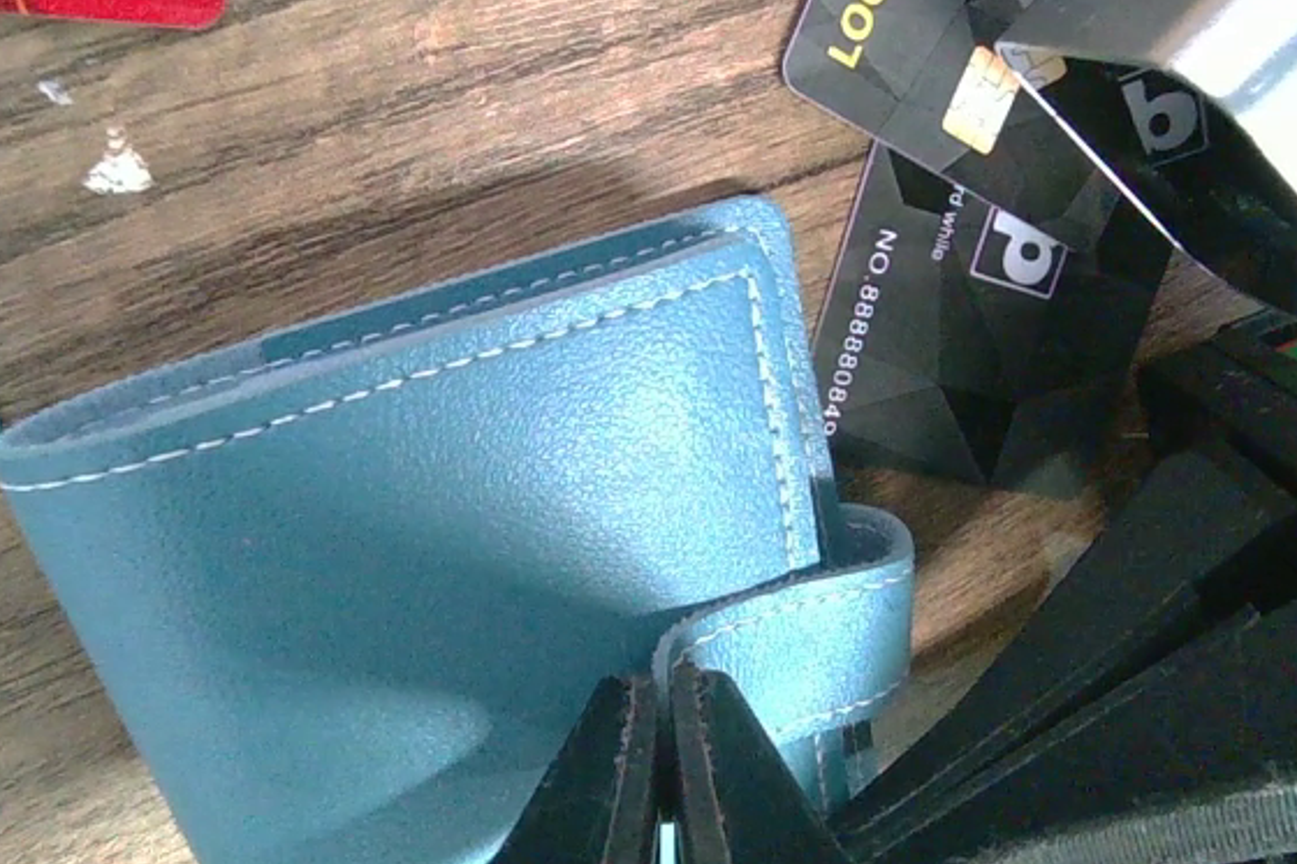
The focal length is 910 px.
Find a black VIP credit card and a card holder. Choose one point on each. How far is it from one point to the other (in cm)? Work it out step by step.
Black VIP credit card: pixel (978, 341), depth ~ 12.3 cm
Card holder: pixel (355, 550), depth ~ 7.8 cm
Offset across the image ~ 7.3 cm
Depth offset = 12.3 - 7.8 = 4.5 cm
Total distance = sqrt(offset across the image**2 + depth offset**2) = sqrt(7.3**2 + 4.5**2) = 8.6 cm
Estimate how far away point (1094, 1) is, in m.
0.078
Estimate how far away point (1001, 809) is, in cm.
9.6
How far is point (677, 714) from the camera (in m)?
0.081
